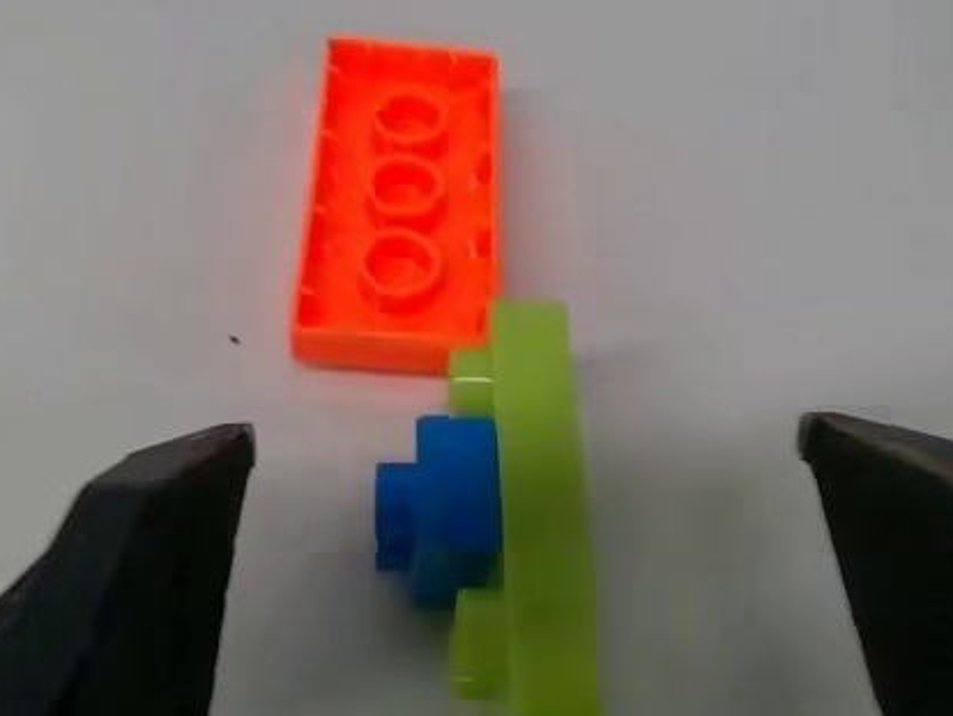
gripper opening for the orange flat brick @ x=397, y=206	0.033 m.
